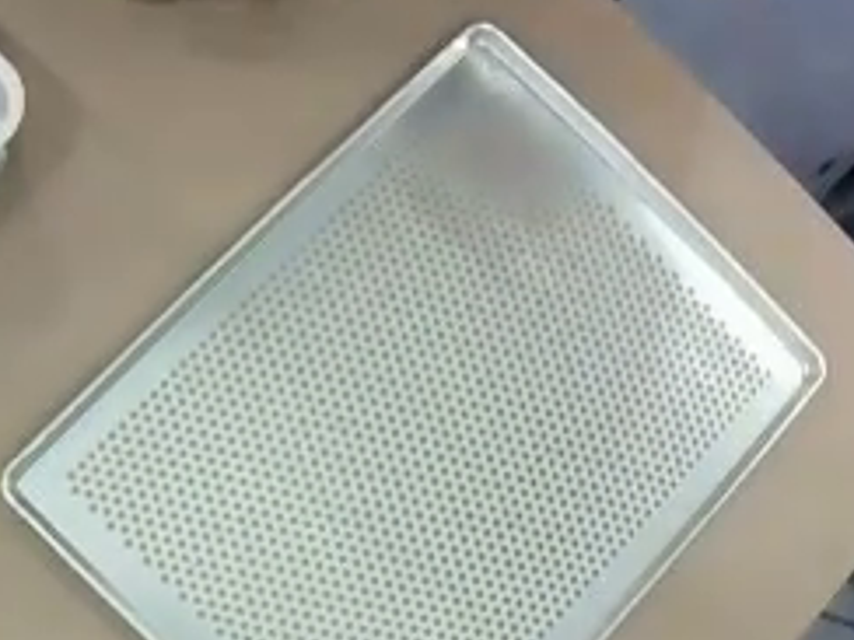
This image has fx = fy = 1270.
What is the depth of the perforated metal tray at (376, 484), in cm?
72.6
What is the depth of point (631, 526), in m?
0.713
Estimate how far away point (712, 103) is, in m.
0.747
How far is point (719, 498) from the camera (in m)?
0.713
